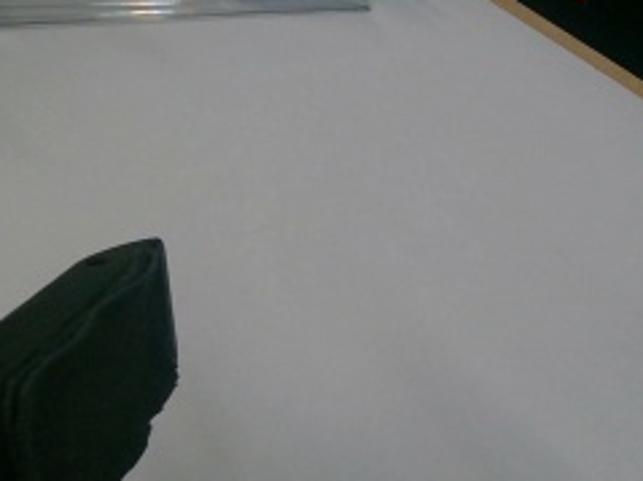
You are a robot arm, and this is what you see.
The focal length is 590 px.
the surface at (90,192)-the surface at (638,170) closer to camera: The surface at (90,192).
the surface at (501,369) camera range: 0.203 m.
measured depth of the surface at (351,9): 0.395 m.
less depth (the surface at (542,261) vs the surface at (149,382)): The surface at (149,382).
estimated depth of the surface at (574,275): 0.249 m.
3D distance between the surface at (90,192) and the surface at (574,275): 0.199 m.
